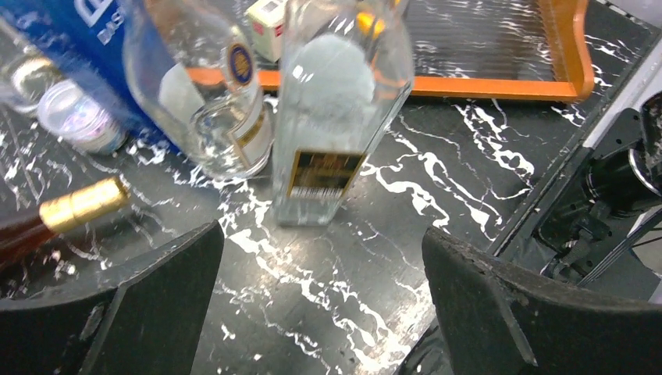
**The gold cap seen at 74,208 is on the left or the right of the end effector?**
Left

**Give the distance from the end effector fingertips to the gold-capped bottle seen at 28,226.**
Approx. 27.5 cm

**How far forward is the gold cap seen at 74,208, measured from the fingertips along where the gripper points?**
Approx. 8.7 cm

